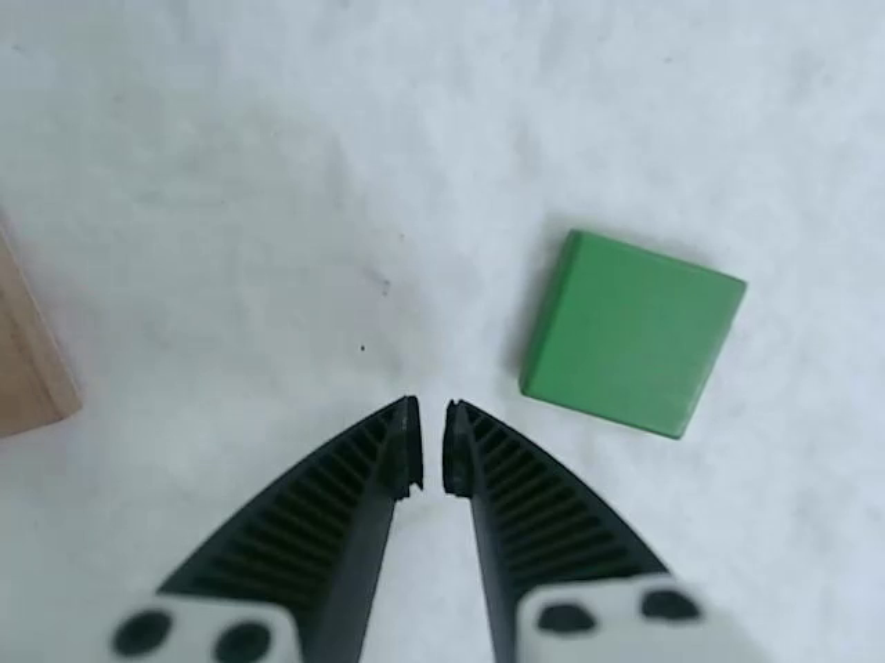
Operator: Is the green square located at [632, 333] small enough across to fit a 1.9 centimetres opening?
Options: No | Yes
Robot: No
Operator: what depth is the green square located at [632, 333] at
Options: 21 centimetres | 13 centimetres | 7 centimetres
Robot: 13 centimetres
